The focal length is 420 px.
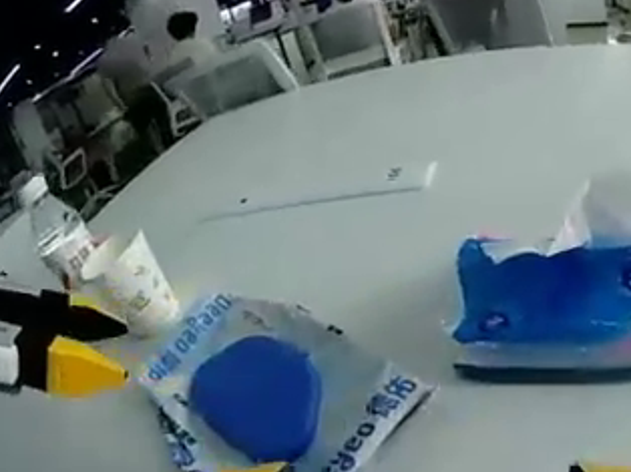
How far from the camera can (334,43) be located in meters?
2.43

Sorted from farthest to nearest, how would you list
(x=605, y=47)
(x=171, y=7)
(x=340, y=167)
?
(x=171, y=7) > (x=605, y=47) > (x=340, y=167)

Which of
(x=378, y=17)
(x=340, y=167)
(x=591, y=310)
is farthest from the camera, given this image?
(x=378, y=17)

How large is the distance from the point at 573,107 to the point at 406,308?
15.53 inches

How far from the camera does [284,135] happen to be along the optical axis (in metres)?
0.74

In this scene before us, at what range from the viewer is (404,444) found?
0.664 feet

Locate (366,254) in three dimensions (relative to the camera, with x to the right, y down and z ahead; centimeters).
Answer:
(4.3, 1.5, 35.6)

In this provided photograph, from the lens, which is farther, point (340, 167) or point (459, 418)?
point (340, 167)

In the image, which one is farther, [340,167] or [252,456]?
[340,167]

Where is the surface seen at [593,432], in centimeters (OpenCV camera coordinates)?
(13.4, 9.8, 16.0)

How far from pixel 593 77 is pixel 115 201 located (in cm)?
95.5

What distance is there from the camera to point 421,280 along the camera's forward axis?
0.30 metres

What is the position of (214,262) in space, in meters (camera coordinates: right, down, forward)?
(-0.110, 0.026, 0.448)

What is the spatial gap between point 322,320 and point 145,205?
54.0cm

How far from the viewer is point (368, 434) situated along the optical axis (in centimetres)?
19.8

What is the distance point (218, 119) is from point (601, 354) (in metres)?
1.10

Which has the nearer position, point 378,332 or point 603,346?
point 603,346

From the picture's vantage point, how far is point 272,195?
53.1 centimetres

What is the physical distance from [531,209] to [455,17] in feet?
4.21

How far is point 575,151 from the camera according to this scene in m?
0.38

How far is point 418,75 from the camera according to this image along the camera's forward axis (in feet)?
2.64

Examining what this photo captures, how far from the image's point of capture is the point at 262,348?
289 mm

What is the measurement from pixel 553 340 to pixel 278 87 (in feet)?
3.47
